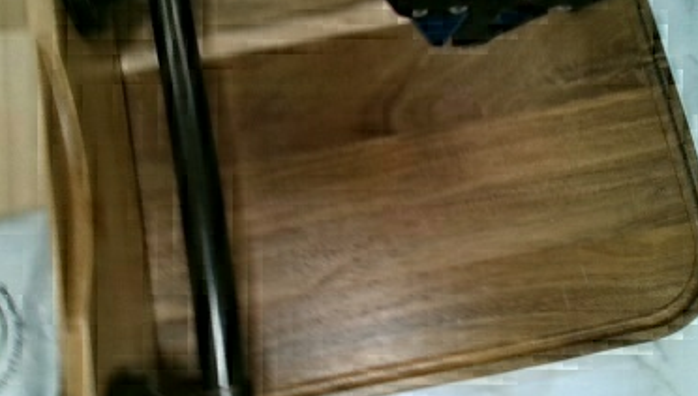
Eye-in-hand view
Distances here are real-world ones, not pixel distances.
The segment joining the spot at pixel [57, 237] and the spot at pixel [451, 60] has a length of 24.8 centimetres.
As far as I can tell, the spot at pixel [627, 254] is 35.3 centimetres from the camera.
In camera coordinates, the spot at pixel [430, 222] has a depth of 35.2 centimetres.
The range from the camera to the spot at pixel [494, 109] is 36.3 centimetres.
